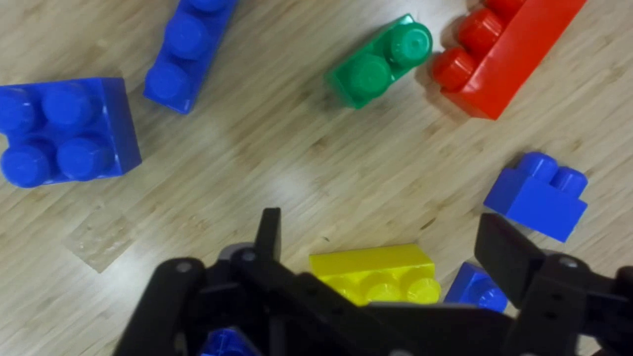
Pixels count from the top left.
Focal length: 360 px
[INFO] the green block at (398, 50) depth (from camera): 22.2 centimeters
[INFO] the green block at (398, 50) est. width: 3.0 centimeters
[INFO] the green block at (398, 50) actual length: 6.7 centimeters
